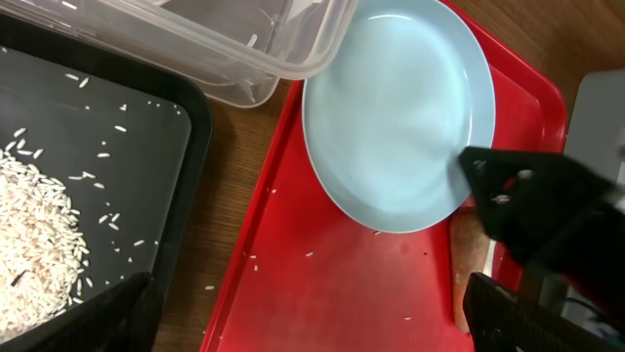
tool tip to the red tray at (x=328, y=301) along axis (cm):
12
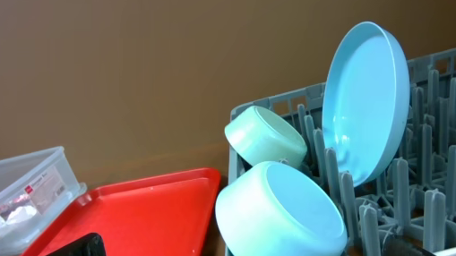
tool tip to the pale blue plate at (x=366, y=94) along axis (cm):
26
